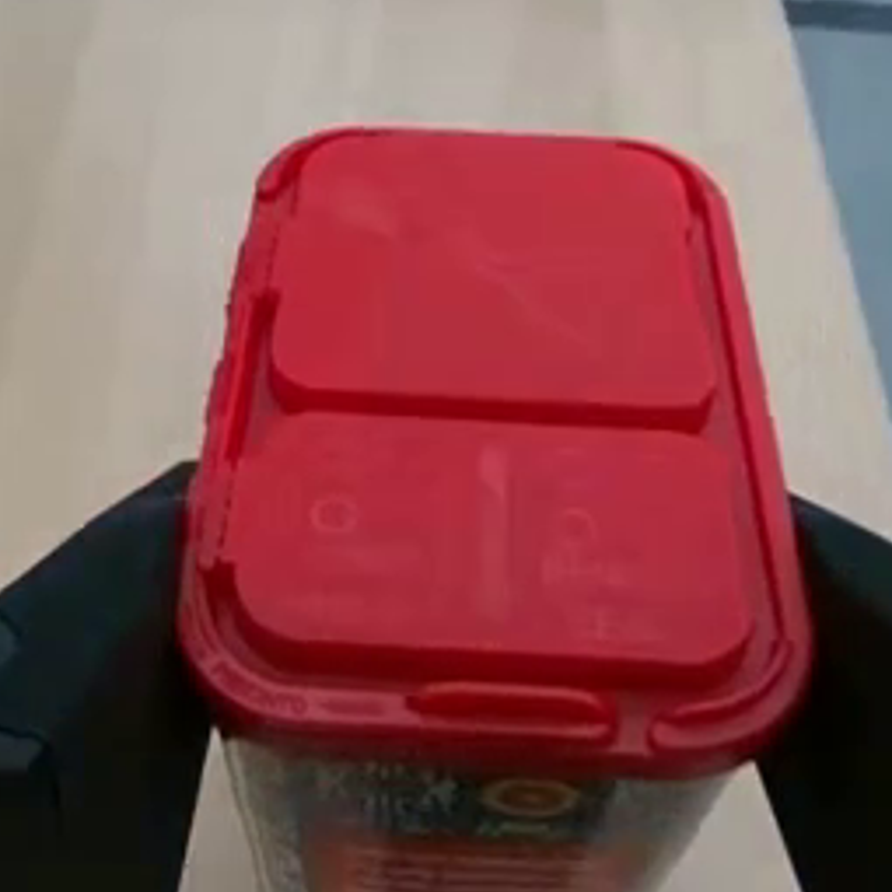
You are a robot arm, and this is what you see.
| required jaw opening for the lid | 4 centimeters. |
